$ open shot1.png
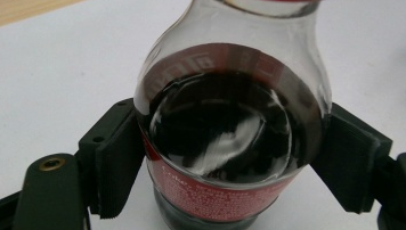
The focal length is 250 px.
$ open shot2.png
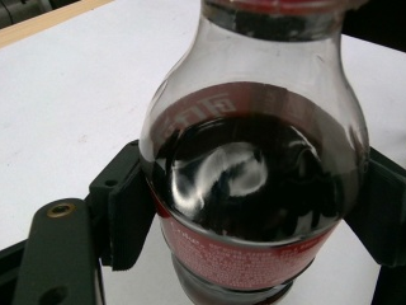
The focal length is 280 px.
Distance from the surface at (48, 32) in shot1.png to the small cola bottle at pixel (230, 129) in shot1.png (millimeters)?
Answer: ~254 millimeters
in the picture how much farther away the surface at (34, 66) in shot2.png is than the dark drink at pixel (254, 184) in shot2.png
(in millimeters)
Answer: ~292 millimeters
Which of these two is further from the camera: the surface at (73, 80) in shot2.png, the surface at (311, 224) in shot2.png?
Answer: The surface at (73, 80) in shot2.png
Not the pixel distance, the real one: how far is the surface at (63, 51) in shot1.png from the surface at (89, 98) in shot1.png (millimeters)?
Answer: ~67 millimeters
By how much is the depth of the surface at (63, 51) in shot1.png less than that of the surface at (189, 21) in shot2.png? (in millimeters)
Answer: 212 millimeters
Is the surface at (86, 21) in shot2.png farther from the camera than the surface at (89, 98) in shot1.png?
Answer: Yes
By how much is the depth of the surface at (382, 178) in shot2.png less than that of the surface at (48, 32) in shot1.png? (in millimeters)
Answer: 169 millimeters
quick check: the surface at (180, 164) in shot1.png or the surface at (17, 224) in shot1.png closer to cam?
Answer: The surface at (17, 224) in shot1.png
